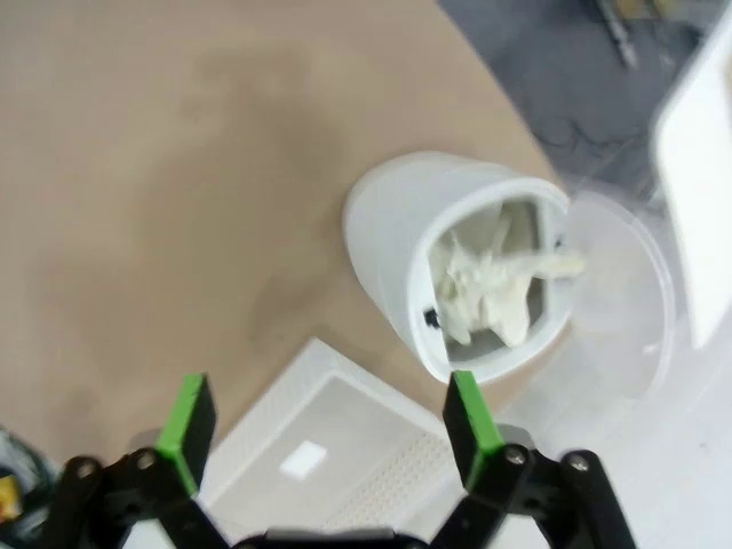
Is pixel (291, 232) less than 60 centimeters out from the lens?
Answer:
yep
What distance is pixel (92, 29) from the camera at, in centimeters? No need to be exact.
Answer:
about 21 centimeters
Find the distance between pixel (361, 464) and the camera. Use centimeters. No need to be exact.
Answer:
about 46 centimeters
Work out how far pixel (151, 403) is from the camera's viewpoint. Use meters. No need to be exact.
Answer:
about 0.35 meters
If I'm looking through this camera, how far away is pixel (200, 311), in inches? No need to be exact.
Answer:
about 13 inches
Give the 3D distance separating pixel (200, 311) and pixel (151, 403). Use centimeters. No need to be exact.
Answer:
about 11 centimeters
